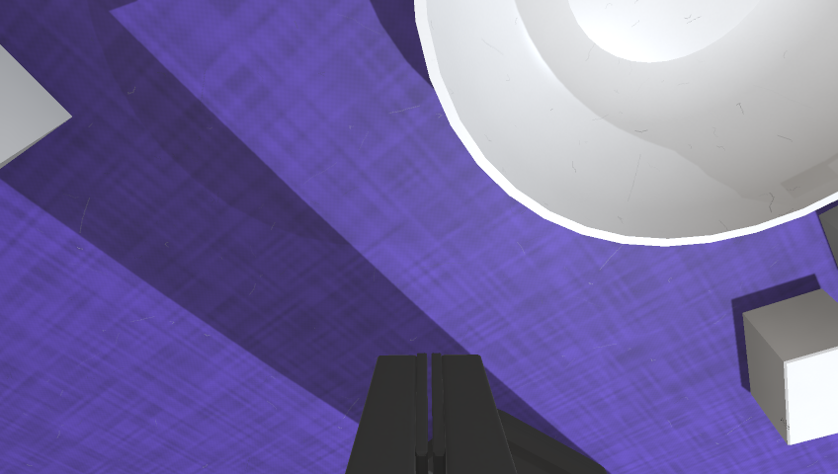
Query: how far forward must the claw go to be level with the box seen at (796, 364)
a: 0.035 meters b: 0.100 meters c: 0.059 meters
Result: b
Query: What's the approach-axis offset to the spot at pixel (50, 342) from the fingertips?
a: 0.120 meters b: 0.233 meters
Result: a
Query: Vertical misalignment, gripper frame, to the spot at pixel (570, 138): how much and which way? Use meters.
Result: 0.011 meters up
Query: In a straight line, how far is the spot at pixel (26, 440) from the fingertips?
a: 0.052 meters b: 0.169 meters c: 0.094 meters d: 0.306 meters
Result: d
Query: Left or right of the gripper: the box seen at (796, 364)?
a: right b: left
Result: a
